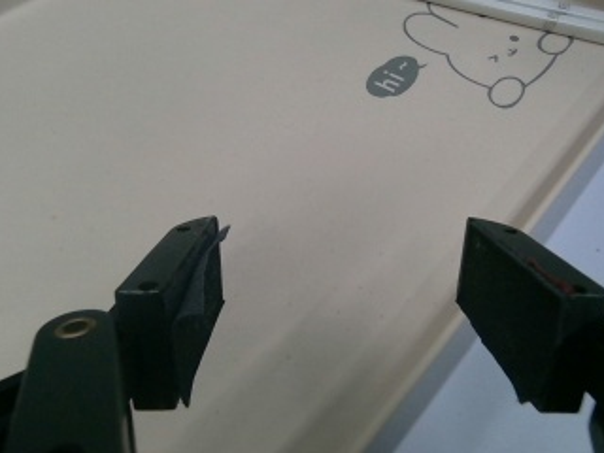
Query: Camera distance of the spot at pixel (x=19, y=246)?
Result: Somewhere near 0.147 m.
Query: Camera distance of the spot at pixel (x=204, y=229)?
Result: Somewhere near 0.092 m.
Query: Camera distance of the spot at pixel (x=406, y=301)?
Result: Somewhere near 0.137 m.
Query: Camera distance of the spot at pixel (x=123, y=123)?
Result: Somewhere near 0.175 m.
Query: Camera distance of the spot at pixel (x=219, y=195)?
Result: Somewhere near 0.157 m.
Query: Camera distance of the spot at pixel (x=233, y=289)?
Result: Somewhere near 0.139 m.
